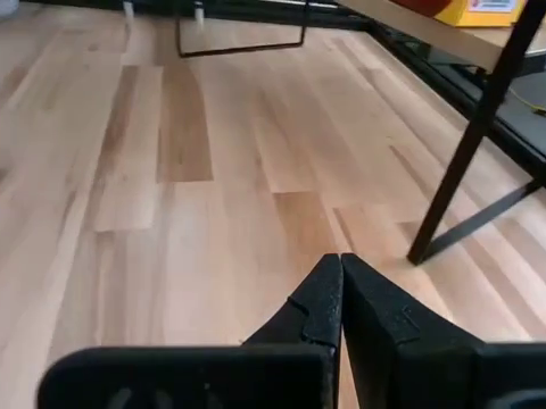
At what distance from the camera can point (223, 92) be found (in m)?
0.428

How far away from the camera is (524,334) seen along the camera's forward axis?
0.216 metres

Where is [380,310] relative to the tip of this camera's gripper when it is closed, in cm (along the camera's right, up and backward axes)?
(-0.1, -0.1, 4.0)

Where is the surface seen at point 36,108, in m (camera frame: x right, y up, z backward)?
(-0.216, 0.088, -0.359)

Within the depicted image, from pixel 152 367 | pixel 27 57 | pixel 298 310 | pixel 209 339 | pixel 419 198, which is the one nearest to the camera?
pixel 152 367

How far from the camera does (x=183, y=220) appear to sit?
0.875ft

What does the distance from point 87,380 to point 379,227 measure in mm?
262

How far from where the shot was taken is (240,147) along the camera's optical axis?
345 mm

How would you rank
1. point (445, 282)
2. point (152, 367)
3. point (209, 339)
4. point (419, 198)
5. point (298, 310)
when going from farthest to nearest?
point (419, 198), point (445, 282), point (209, 339), point (298, 310), point (152, 367)

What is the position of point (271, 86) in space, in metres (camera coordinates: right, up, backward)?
(-0.001, 0.144, -0.454)

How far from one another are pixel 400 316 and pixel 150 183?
0.849ft

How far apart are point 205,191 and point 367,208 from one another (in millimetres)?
130

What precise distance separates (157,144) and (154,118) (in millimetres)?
47

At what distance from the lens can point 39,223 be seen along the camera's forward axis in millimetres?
253

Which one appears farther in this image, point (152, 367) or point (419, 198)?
point (419, 198)

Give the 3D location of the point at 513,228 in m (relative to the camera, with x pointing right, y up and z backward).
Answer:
(0.204, -0.021, -0.294)

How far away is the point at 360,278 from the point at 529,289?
0.231 meters

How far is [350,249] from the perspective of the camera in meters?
0.259

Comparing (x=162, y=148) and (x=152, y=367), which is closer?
(x=152, y=367)

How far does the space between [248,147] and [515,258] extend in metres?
0.243

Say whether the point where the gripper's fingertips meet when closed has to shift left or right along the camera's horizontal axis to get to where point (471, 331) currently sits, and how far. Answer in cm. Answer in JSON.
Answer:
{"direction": "right", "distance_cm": 10.1}

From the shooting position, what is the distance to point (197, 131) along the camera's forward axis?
358 millimetres

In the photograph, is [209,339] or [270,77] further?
[270,77]

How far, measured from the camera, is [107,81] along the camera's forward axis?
41.8 cm

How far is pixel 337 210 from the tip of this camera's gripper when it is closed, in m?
0.186

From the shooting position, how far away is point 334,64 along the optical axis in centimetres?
54.0

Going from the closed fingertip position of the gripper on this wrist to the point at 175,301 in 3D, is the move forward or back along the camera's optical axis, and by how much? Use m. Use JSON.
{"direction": "forward", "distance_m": 0.109}
